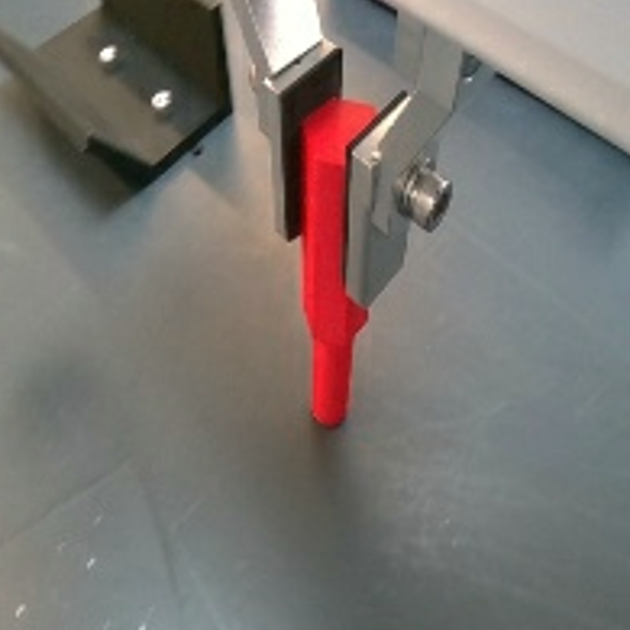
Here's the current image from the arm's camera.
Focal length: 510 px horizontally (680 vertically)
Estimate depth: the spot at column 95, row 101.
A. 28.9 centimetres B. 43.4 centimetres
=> A
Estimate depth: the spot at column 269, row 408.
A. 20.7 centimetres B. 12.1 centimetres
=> A
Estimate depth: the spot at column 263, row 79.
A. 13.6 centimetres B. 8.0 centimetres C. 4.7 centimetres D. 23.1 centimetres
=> A
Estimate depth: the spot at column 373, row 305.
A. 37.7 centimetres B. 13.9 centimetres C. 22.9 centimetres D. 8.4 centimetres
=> C
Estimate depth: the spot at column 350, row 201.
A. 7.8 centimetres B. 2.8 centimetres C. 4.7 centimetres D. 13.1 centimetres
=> D
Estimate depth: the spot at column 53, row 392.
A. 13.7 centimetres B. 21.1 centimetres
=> B
